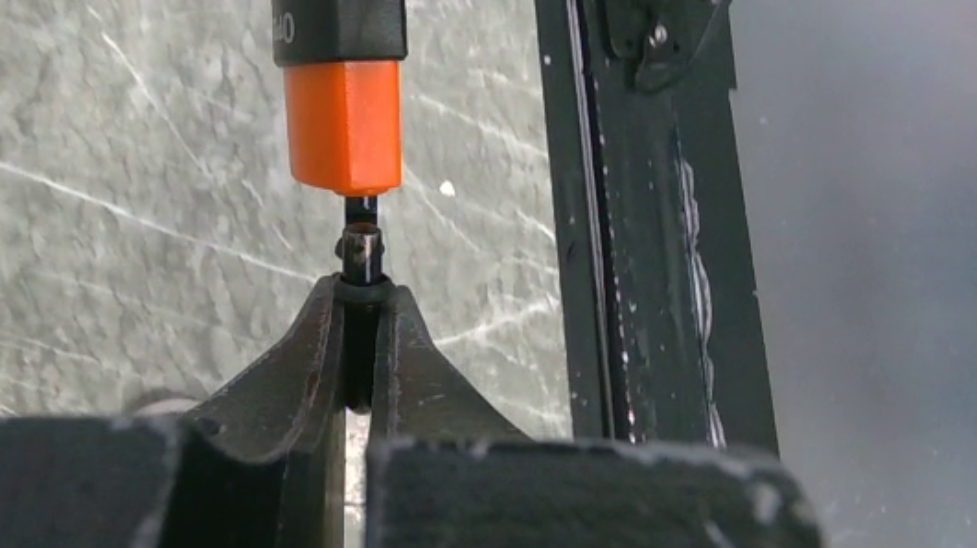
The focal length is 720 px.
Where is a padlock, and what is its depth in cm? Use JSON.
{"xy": [341, 46], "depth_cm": 13.1}
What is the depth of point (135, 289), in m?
0.365
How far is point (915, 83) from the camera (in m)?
0.595
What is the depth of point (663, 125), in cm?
49.4
